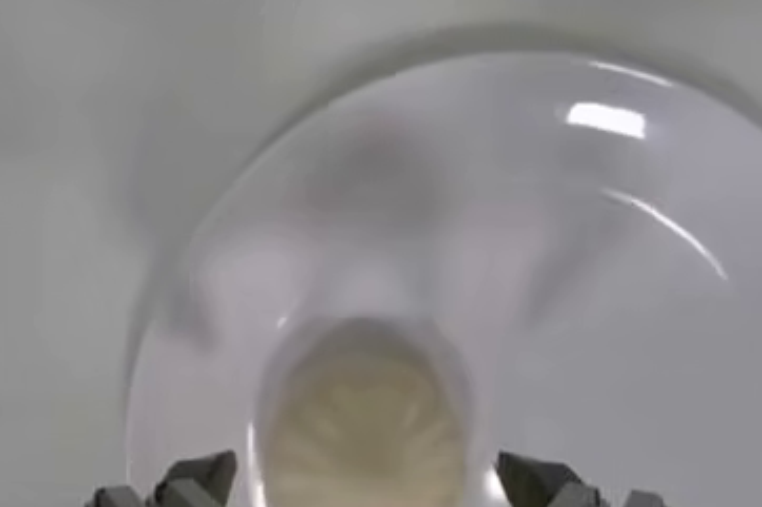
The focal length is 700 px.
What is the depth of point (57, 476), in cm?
29.7
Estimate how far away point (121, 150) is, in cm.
29.9
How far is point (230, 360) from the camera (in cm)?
28.4
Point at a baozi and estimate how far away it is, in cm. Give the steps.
Pixel: (367, 426)
Edges: (264, 437), (462, 437)
Span in pixels = 462 - 264 = 198 px
Real span ~ 8.3 cm
Depth = focal length * real span / span in pixels = 700 * 8.3 / 198 = 29.3 cm
